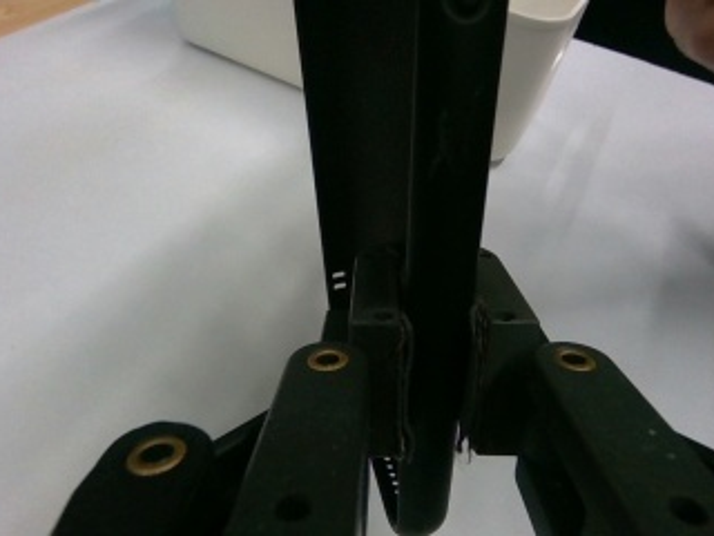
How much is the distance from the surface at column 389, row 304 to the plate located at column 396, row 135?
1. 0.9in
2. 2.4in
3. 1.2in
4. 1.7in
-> 4. 1.7in
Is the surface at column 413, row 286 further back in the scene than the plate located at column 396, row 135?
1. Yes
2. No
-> 2. No
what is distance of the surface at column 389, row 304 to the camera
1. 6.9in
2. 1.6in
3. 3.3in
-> 3. 3.3in
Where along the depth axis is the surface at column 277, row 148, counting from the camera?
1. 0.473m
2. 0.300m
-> 2. 0.300m
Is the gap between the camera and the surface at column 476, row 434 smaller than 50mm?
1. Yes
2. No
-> 2. No
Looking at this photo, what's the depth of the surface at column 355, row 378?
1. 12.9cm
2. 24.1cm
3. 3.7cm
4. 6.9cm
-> 4. 6.9cm
